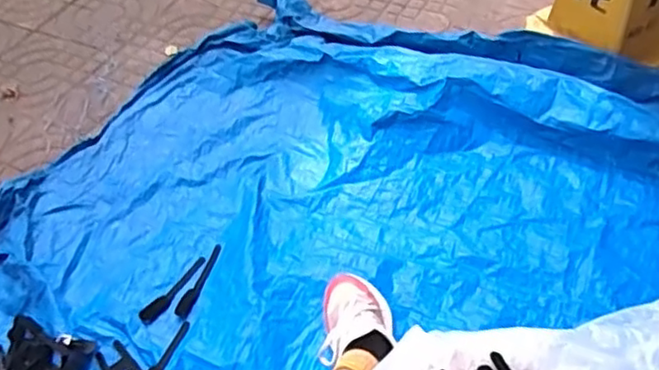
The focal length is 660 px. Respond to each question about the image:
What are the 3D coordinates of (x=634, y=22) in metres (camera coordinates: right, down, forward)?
(0.585, -0.311, 1.259)

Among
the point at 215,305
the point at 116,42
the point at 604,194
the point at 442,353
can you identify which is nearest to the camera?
the point at 442,353

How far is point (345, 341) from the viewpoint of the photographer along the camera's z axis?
84.3 cm

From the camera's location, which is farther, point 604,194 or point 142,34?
point 142,34

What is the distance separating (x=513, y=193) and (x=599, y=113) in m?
0.207

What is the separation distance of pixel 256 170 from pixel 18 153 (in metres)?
0.508

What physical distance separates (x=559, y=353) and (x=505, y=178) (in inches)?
22.46

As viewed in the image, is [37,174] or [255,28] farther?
[255,28]

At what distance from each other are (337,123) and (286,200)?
210mm

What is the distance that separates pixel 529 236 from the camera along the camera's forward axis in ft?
3.504

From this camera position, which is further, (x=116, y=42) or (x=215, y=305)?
(x=116, y=42)

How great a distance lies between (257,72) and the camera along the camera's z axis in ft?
4.604

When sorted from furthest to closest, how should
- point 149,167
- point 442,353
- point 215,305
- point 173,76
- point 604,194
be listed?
point 173,76
point 149,167
point 604,194
point 215,305
point 442,353

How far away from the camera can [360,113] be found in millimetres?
1270

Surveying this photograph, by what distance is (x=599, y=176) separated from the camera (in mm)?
1162

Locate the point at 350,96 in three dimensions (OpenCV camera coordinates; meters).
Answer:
(0.042, -0.177, 1.309)

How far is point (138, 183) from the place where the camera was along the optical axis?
1.231 m

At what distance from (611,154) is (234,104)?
73.9 centimetres

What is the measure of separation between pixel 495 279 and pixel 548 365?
0.399 m

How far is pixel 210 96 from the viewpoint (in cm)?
138.9

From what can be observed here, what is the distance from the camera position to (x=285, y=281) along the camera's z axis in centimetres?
102.7

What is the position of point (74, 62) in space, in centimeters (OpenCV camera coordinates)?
(-59.5, -28.6, 153.3)

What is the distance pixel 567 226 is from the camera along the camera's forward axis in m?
1.076
